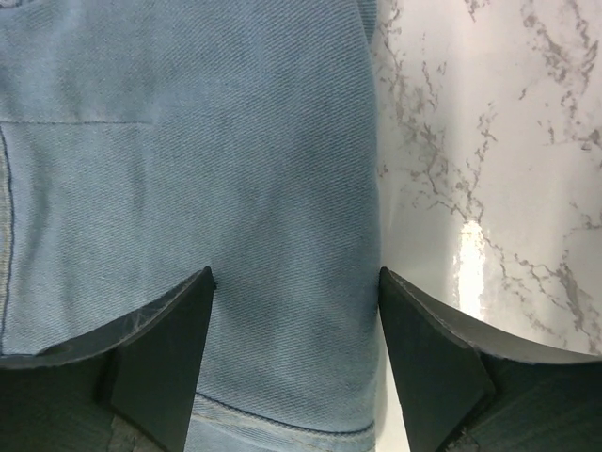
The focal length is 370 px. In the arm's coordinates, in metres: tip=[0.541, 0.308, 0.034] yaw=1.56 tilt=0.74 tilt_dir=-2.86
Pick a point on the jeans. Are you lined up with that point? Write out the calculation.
Jeans: at (188, 160)
Spot straight below the gripper: (294, 278)
Gap right in the image ~ -0.038 m
Gap up in the image ~ 0.048 m
Image right, in the arm's axes = (cos(yaw), sin(yaw)) = (cos(1.56), sin(1.56)) = (0.011, 1.000)
Image up, in the arm's axes = (-sin(yaw), cos(yaw)) = (-1.000, 0.011)
Move = gap right * image right + gap up * image up = -0.038 * (0.011, 1.000) + 0.048 * (-1.000, 0.011) = (-0.048, -0.037) m
New position = tip + move = (0.541, 0.308) + (-0.048, -0.037) = (0.493, 0.271) m
Length of the move = sqrt((-0.048)**2 + (-0.037)**2) = 0.061 m
Lined up (within 0.02 m)? 0.061 >= 0.02, so no
